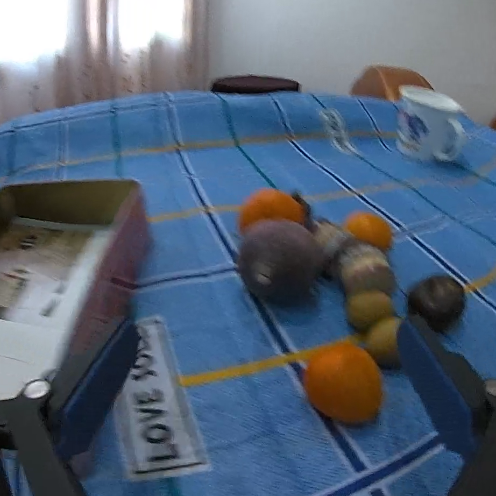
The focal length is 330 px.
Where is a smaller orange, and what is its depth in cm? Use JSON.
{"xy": [367, 227], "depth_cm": 23.1}
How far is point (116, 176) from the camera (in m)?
0.337
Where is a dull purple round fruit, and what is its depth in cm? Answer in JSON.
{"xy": [280, 259], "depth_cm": 17.9}
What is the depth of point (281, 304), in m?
0.199
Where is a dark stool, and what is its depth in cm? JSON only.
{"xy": [235, 84], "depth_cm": 198.1}
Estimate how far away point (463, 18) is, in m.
1.838
